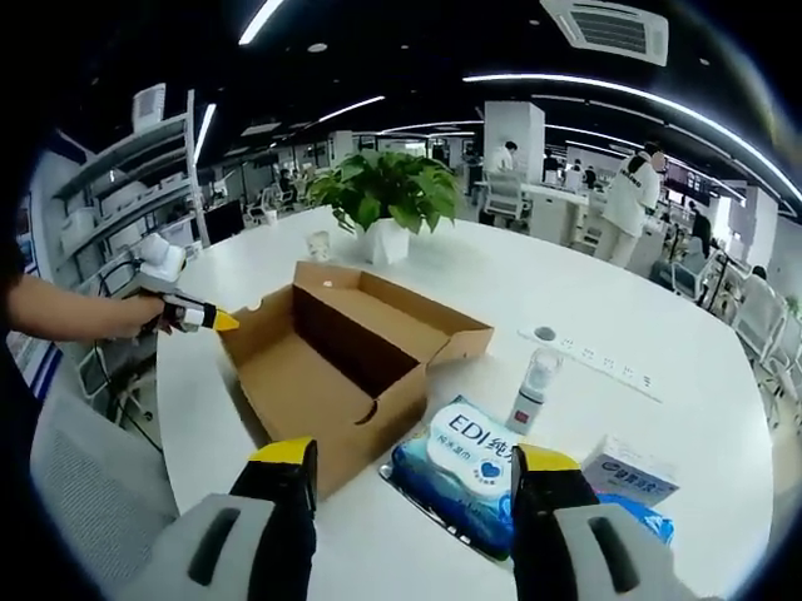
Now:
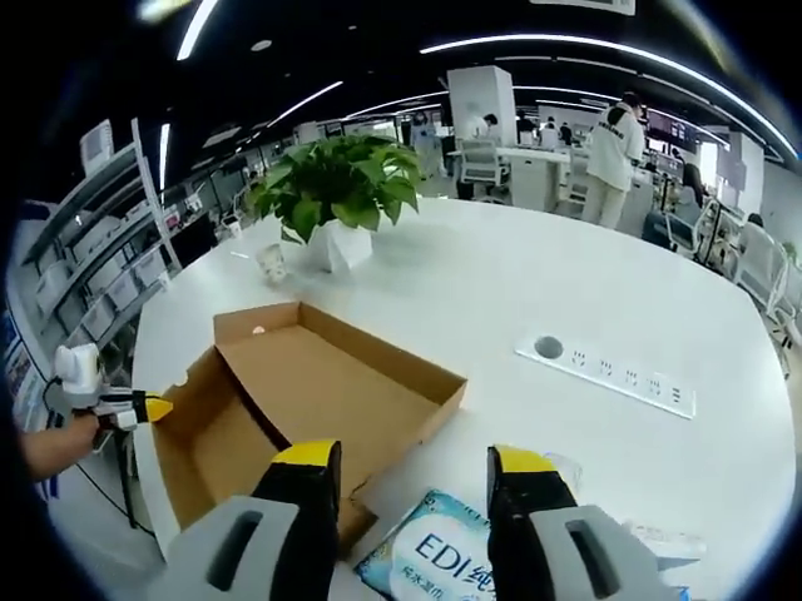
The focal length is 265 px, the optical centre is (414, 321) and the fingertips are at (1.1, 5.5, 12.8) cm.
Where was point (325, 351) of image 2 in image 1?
[381, 306]
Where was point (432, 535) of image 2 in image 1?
[461, 415]
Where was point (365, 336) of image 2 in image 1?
[416, 296]
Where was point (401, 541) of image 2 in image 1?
[437, 420]
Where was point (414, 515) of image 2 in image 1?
[447, 405]
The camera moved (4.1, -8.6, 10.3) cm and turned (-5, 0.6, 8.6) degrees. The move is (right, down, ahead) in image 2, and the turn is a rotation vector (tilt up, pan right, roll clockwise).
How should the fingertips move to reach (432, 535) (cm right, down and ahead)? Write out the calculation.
Same point in image 1: (461, 415)
Lens distortion: too large to triangulate
Depth ≈ 13.7 cm
Right of the camera ≈ 1.3 cm
Down from the camera ≈ 14.5 cm
From the fingertips = (right, down, depth) - fingertips = (1.3, 14.5, 13.7) - (1.1, 5.5, 12.8) = (0.2, 9.0, 0.9) cm
Is that point where the fingertips would close? no
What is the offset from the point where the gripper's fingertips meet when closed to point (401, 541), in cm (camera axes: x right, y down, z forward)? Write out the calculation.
Same point in image 1: (437, 420)
Lens distortion: too large to triangulate
Depth ≈ 13.6 cm
Right of the camera ≈ -0.9 cm
Down from the camera ≈ 15.2 cm
From the fingertips = (right, down, depth) - fingertips = (-0.9, 15.2, 13.6) - (1.1, 5.5, 12.8) = (-2.0, 9.7, 0.8) cm
Is that point where the fingertips would close? no
